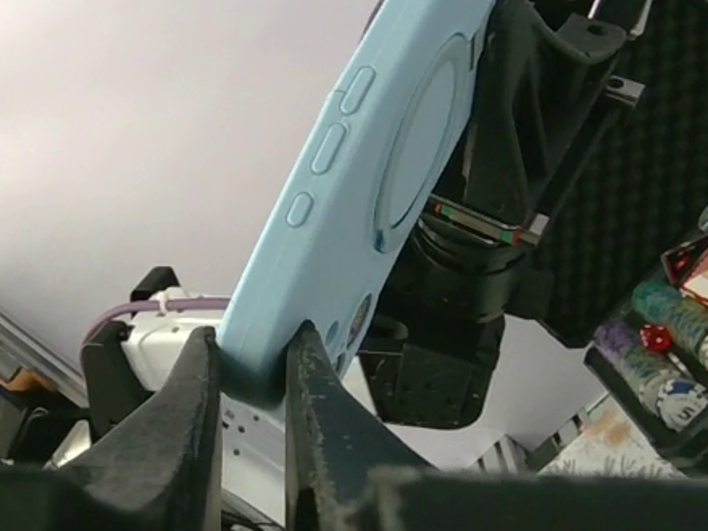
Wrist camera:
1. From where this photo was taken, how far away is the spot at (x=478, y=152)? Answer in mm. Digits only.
229
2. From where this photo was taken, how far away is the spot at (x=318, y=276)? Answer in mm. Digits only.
145
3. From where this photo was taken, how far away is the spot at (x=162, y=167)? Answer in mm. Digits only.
803
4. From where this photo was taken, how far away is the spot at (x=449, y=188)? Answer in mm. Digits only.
253
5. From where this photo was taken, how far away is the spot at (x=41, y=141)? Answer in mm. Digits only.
800
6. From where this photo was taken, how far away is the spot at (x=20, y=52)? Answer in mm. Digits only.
771
